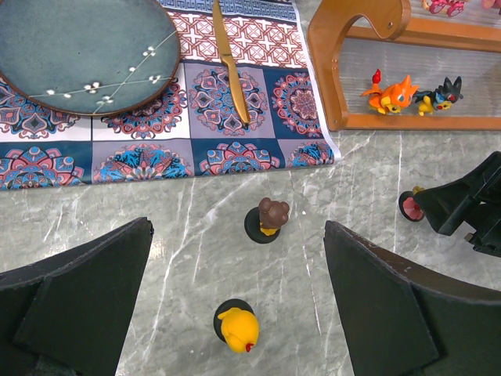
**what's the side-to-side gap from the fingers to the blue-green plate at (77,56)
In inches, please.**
8.3 inches to the left.

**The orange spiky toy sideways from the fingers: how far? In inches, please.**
7.7 inches to the right.

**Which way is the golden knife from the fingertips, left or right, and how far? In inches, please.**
1.6 inches to the left.

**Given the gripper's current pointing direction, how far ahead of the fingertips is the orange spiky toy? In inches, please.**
10.9 inches.

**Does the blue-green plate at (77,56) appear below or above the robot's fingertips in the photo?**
Above.

